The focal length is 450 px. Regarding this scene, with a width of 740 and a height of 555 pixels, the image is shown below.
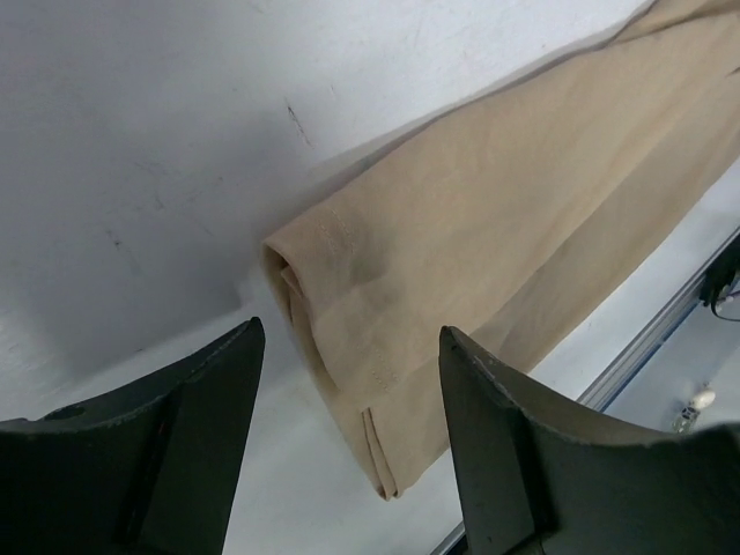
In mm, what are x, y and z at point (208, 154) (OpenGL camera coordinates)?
(-46, 37, -131)

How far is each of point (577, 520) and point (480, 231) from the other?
15.4 centimetres

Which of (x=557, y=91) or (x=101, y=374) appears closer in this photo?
(x=101, y=374)

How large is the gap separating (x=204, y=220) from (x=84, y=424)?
0.08m

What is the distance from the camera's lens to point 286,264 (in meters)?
0.15

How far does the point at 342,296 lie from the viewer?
6.67 inches

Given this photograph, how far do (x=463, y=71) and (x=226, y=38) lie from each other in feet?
0.31

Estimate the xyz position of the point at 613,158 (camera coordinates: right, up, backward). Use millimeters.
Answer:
(131, 65, -240)

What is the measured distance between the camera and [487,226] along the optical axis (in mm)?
203

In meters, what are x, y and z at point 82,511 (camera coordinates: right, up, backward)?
(-0.039, -0.031, -0.061)

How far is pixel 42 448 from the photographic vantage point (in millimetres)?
50

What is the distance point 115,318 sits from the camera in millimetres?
134

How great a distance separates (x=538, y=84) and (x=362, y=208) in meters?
0.10

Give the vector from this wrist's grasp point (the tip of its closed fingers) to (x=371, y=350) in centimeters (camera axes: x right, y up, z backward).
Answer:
(0.7, -1.1, -3.8)

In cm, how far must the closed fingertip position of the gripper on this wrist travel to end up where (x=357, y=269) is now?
3.0

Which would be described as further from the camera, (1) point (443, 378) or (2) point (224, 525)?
(1) point (443, 378)

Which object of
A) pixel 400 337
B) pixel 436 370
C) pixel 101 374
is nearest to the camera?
pixel 101 374

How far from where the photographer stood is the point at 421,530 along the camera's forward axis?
35.4 cm

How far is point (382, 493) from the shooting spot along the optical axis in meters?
0.27

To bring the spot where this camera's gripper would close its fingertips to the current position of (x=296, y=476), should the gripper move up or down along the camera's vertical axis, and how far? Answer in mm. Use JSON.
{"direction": "down", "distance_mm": 81}

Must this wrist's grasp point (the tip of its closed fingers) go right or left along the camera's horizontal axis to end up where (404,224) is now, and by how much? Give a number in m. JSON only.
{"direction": "right", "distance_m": 0.020}

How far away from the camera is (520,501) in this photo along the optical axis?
0.233 feet

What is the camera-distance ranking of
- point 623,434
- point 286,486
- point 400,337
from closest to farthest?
point 623,434 → point 400,337 → point 286,486

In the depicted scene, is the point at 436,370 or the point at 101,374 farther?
the point at 436,370

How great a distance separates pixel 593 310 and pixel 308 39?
29.8cm

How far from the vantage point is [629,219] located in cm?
32.8

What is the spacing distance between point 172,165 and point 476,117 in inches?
4.71
